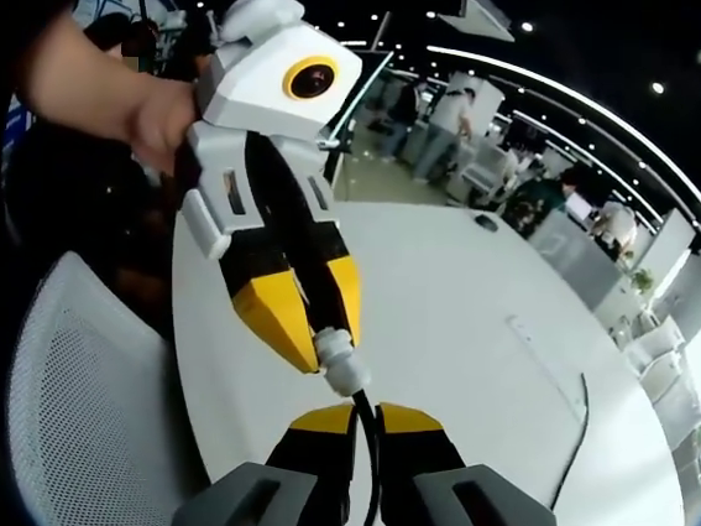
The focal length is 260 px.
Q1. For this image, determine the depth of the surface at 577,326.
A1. approx. 572mm

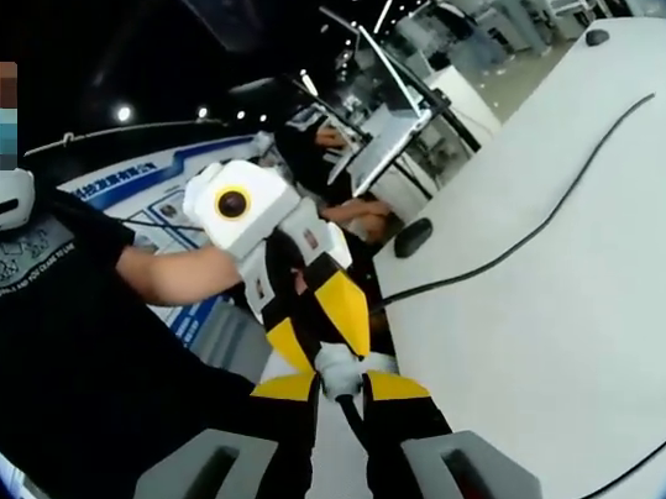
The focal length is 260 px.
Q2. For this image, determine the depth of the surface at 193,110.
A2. approx. 3007mm

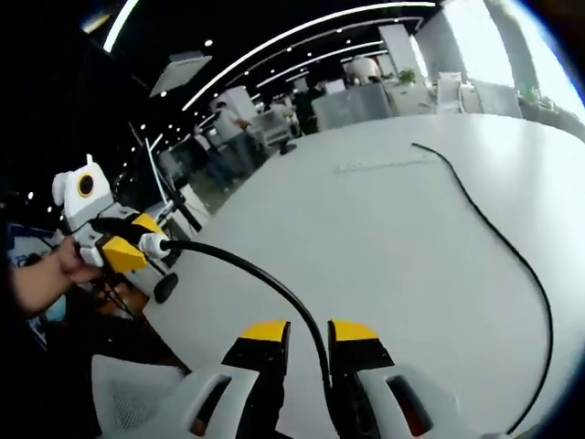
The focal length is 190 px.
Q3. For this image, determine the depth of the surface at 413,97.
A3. approx. 2316mm

